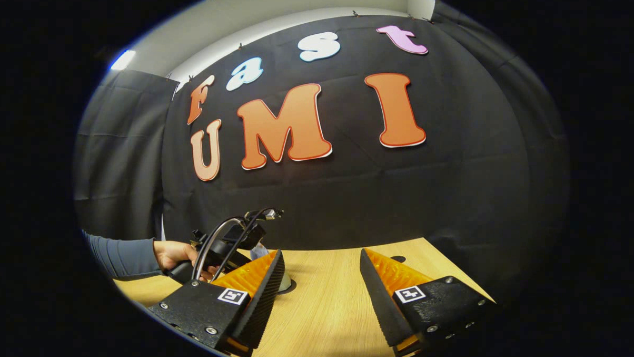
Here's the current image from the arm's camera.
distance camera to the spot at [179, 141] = 0.79 m
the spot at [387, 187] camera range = 0.48 m
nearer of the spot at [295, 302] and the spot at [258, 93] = the spot at [295, 302]
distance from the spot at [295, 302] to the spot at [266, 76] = 0.88 m
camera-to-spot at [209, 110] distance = 0.69 m
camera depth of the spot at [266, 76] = 0.58 m
